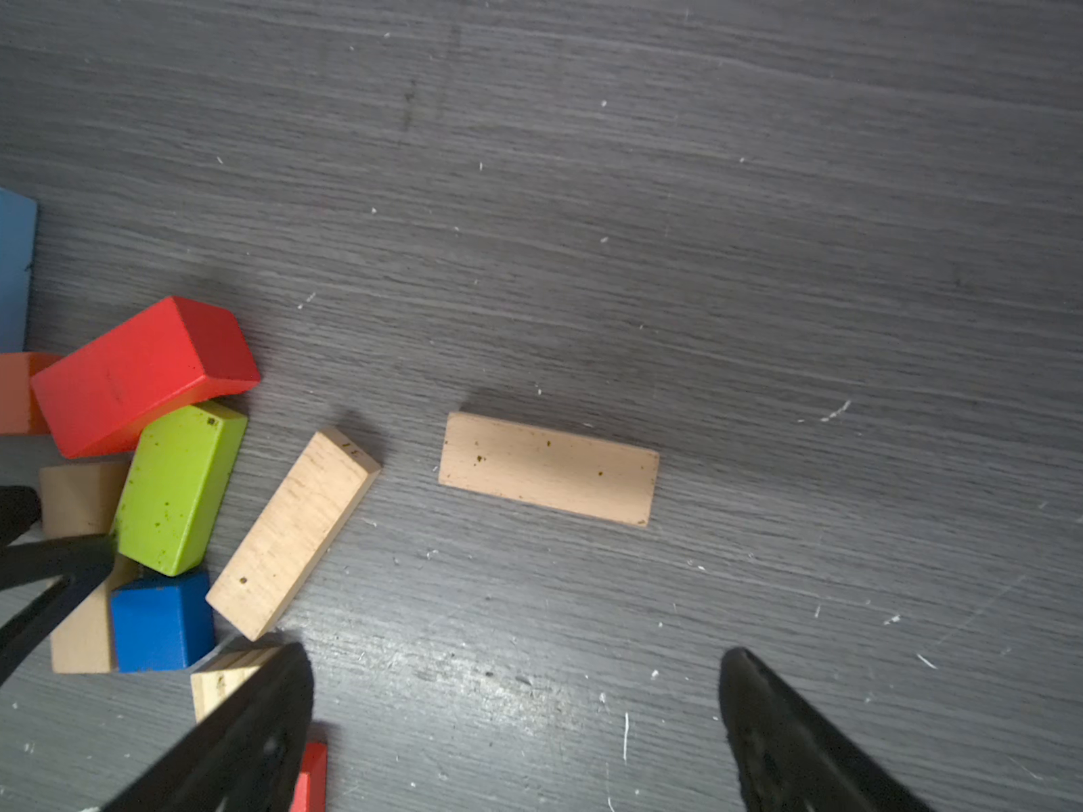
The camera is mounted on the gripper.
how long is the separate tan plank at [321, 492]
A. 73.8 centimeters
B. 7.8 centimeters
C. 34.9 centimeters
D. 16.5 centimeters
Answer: B. 7.8 centimeters
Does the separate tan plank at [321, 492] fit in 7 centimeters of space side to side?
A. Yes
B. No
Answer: A. Yes
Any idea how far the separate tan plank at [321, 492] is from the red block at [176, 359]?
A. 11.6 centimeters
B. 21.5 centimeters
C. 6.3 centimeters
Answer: C. 6.3 centimeters
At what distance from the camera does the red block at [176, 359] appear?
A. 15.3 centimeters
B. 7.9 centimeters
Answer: A. 15.3 centimeters
